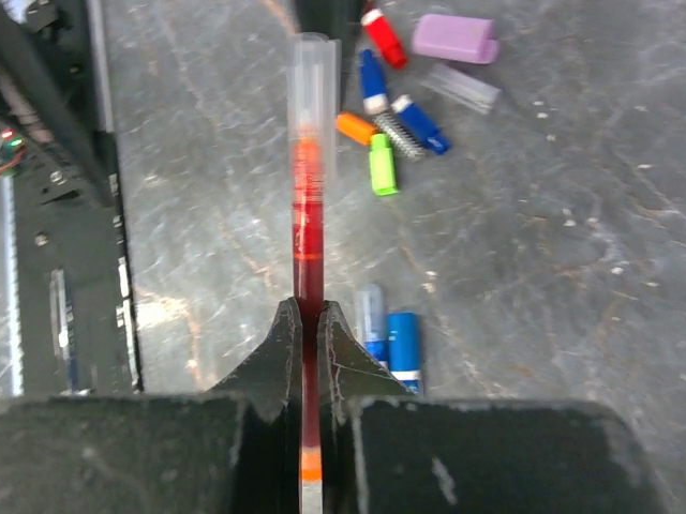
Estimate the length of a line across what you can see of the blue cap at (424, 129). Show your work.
Actual size: about 4.2 cm
Opposite edges: (395, 100), (445, 150)
Size in the image = sqrt((445 - 395)^2 + (150 - 100)^2) = 71 px
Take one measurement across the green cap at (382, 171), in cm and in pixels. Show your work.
Actual size: about 3.7 cm
Opposite edges: (376, 134), (386, 195)
Size in the image = sqrt((386 - 376)^2 + (195 - 134)^2) = 62 px
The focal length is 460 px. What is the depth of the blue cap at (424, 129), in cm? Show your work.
Distance = focal length * actual size / size in the image = 460 * 4.2 / 71 = 27.2 cm
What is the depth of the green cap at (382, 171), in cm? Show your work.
Distance = focal length * actual size / size in the image = 460 * 3.7 / 62 = 27.5 cm
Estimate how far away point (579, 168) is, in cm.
23.7
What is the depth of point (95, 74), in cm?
38.5
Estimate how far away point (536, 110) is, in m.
0.249
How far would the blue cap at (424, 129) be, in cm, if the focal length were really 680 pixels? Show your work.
Distance = focal length * actual size / size in the image = 680 * 4.2 / 71 = 40.2 cm
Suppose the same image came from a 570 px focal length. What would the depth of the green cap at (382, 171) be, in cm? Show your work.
Distance = focal length * actual size / size in the image = 570 * 3.7 / 62 = 34.0 cm
